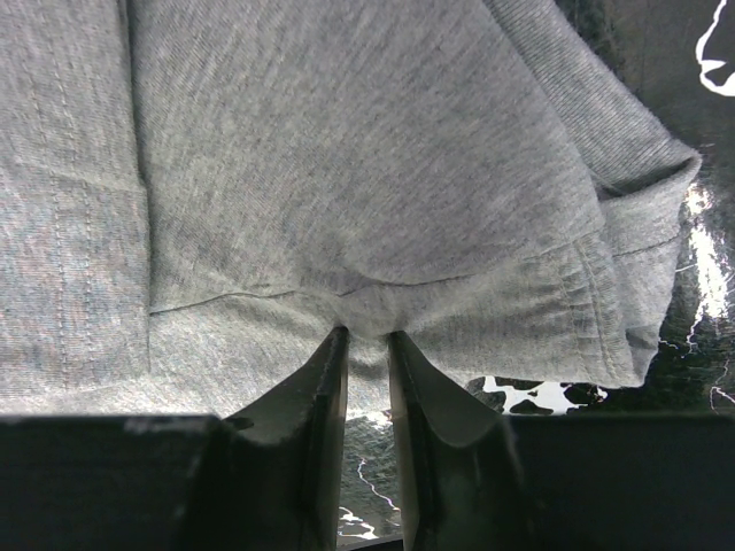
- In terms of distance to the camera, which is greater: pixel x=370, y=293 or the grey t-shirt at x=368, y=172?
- pixel x=370, y=293
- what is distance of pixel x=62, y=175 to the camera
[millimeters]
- 104 millimeters
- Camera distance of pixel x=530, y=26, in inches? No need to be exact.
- 4 inches
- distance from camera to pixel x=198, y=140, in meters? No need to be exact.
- 0.11 meters
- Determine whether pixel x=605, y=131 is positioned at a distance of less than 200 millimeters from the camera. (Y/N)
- Y
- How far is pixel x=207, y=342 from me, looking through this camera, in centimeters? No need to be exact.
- 15 centimeters
